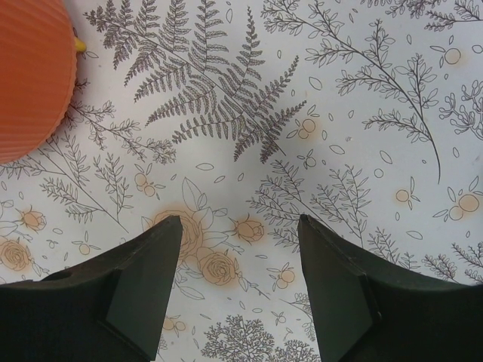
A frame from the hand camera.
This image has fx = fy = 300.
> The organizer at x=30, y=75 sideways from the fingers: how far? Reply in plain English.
With respect to the gripper tips, the lateral displacement of the organizer at x=30, y=75 is 4.2in left.
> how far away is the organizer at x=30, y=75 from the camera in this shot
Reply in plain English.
The photo places the organizer at x=30, y=75 at a depth of 5.9in.
